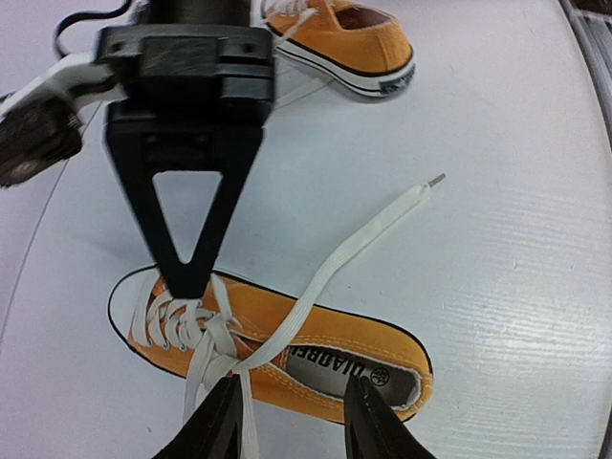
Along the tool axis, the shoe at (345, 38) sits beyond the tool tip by 223 mm.
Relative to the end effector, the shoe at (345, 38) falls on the right.
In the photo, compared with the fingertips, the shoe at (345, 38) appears higher.
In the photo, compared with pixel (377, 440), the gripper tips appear higher.
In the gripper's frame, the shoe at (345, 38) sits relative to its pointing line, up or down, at 123 mm up.
